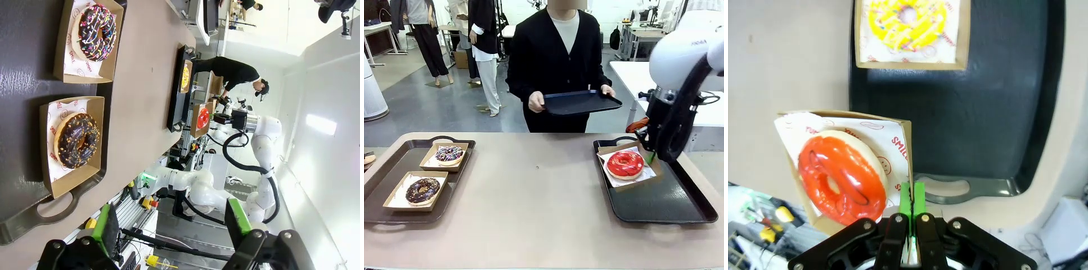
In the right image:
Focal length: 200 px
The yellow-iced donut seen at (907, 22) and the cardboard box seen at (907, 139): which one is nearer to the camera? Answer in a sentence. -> Depth-wise, of the yellow-iced donut seen at (907, 22) and the cardboard box seen at (907, 139), the nearer is the cardboard box.
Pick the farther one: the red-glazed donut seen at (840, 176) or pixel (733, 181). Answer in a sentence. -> From the camera's viewpoint, the farther of the red-glazed donut seen at (840, 176) and pixel (733, 181) is pixel (733, 181).
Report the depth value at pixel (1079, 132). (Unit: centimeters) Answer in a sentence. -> In this image, the depth of pixel (1079, 132) is roughly 108.7 cm.
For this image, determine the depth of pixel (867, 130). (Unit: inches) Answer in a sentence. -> The depth of pixel (867, 130) is 5.6 in.
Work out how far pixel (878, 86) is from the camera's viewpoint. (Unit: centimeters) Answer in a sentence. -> From the viewpoint of this photo, pixel (878, 86) is 27.3 cm away.
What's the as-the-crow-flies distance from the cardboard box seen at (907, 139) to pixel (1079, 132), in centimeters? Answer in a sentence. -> The estimated distance from pixel (1079, 132) to the cardboard box seen at (907, 139) is 154.4 cm.
